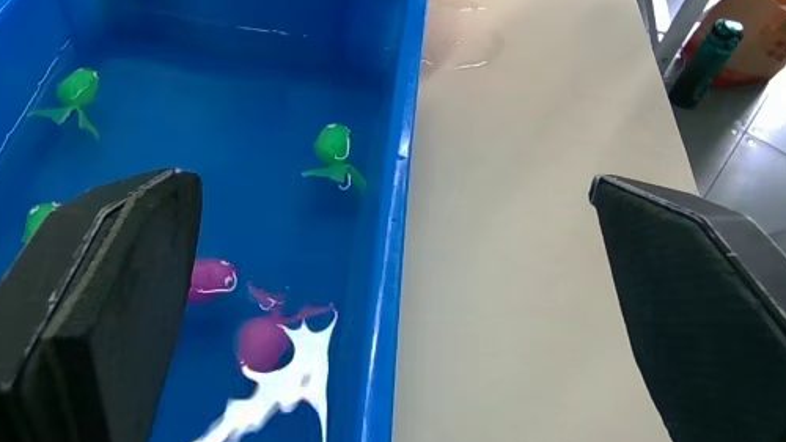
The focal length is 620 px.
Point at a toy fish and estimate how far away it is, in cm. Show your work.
Position in the image: (76, 90)
Endpoints: (66, 120), (83, 68)
Size in pixels = √((83 − 66)² + (120 − 68)²) = 55 px
True size ≈ 2.7 cm
Distance = focal length × true size / size in pixels = 620 × 2.7 / 55 = 30.4 cm
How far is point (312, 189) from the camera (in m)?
0.29
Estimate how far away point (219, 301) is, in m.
0.25
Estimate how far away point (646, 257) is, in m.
0.08
